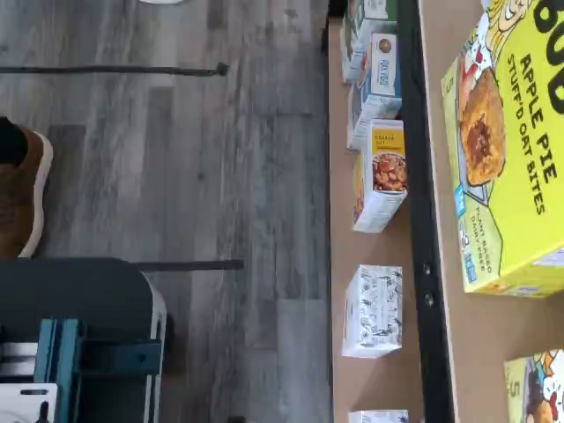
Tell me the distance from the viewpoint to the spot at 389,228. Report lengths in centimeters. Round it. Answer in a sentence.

The spot at 389,228 has a depth from the camera of 103 centimeters.

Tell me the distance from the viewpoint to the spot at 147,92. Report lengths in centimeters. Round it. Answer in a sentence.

The spot at 147,92 has a depth from the camera of 120 centimeters.

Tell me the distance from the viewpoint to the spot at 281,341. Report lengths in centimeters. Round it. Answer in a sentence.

The spot at 281,341 has a depth from the camera of 102 centimeters.

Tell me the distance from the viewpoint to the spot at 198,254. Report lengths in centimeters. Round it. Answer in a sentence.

The spot at 198,254 has a depth from the camera of 107 centimeters.

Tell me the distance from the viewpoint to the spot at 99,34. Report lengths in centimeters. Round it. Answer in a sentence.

The spot at 99,34 has a depth from the camera of 125 centimeters.

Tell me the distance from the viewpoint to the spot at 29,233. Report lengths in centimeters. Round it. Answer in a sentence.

The spot at 29,233 has a depth from the camera of 105 centimeters.

